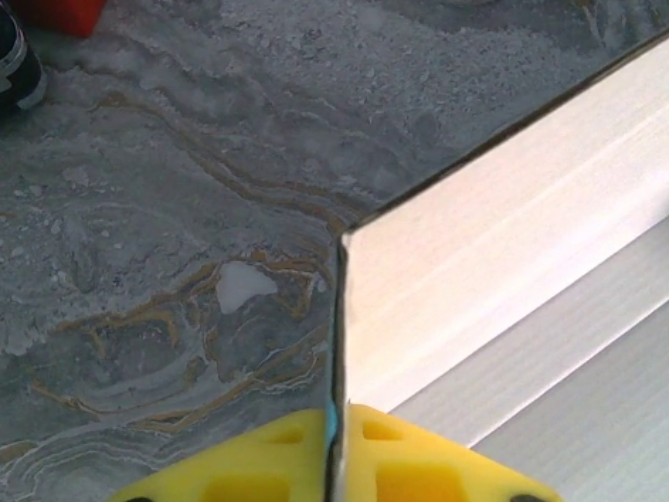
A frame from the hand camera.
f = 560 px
Prompt: How far from the camera would you say the surface at x=20, y=60 is (mm)?
Response: Approximately 181 millimeters.

Prompt: Compute the depth of the surface at x=251, y=380 in camera coordinates. (Unit: mm)
Response: Approximately 196 millimeters.

Prompt: Work out whether the surface at x=414, y=131 or the surface at x=143, y=360 is the more distant one.
Response: The surface at x=414, y=131.

Prompt: How far off is the surface at x=414, y=153 from whoever took this picture (mm)?
Response: Approximately 223 millimeters.

Prompt: Say the depth of the surface at x=563, y=274. (Unit: mm)
Response: Approximately 205 millimeters.

